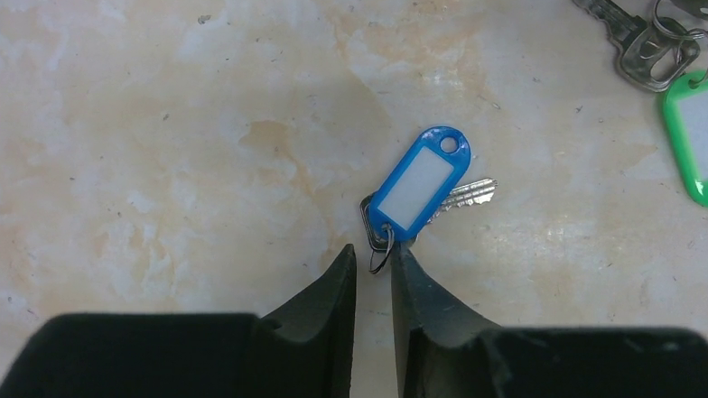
(1) Does nudging the green key near column 700, row 120 toward the right edge of the picture mean closing in on the blue key near column 420, row 188 sideways?
Solution: no
(2) Should someone behind the camera, looking the same way, grab the green key near column 700, row 120 with their left or right hand if they want to reach across their body?
Solution: left
